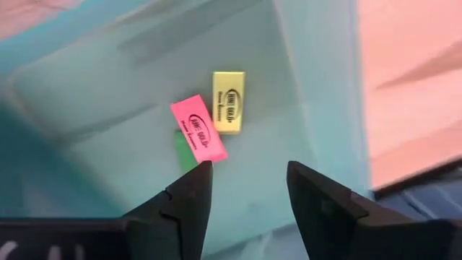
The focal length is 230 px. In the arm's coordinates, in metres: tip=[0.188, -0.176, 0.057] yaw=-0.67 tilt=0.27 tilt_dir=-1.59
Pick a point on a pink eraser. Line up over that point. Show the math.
Pink eraser: at (198, 129)
Going straight down, the gripper lands at: (232, 110)
Offset right in the picture ~ -0.024 m
Offset up in the picture ~ -0.011 m
Picture right, in the arm's axes = (cos(yaw), sin(yaw)) = (cos(-0.67), sin(-0.67)) = (0.784, -0.621)
Picture up, in the arm's axes = (-sin(yaw), cos(yaw)) = (0.621, 0.784)
Move = offset right * picture right + offset up * picture up = -0.024 * (0.784, -0.621) + (-0.011) * (0.621, 0.784) = (-0.026, 0.006) m
Goal = tip + move = (0.188, -0.176) + (-0.026, 0.006) = (0.162, -0.170) m
Length of the move = sqrt((-0.026)**2 + 0.006**2) = 0.027 m
Already lined up (within 0.02 m)? 0.027 >= 0.02, so no
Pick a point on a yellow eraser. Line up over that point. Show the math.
Yellow eraser: at (228, 101)
Going straight down, the gripper lands at: (232, 110)
Offset right in the picture ~ -0.002 m
Offset up in the picture ~ 0.007 m
Picture right, in the arm's axes = (cos(yaw), sin(yaw)) = (cos(-0.67), sin(-0.67)) = (0.784, -0.621)
Picture up, in the arm's axes = (-sin(yaw), cos(yaw)) = (0.621, 0.784)
Move = offset right * picture right + offset up * picture up = -0.002 * (0.784, -0.621) + 0.007 * (0.621, 0.784) = (0.003, 0.007) m
Goal = tip + move = (0.188, -0.176) + (0.003, 0.007) = (0.191, -0.169) m
Length of the move = sqrt(0.003**2 + 0.007**2) = 0.008 m
Already lined up (within 0.02 m)? 0.008 < 0.02, so yes
